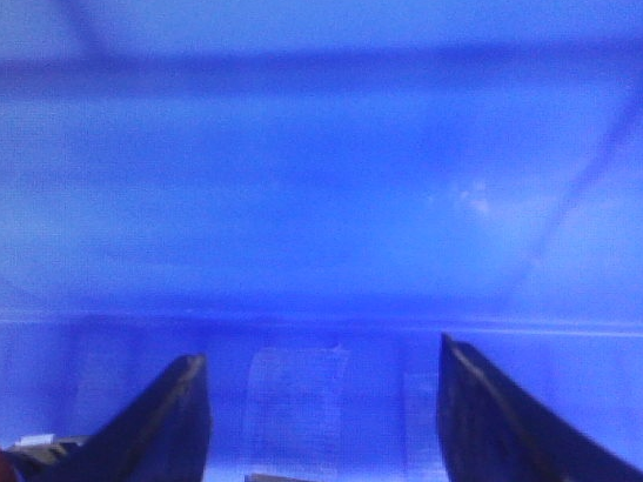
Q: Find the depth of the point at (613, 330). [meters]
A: about 0.179 meters
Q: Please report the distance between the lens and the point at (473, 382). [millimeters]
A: about 96 millimeters
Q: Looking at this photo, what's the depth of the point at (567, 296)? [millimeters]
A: about 169 millimeters
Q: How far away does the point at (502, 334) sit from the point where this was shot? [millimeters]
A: about 182 millimeters
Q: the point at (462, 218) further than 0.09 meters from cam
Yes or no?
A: yes
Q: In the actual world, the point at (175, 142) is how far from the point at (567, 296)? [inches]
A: about 4.7 inches
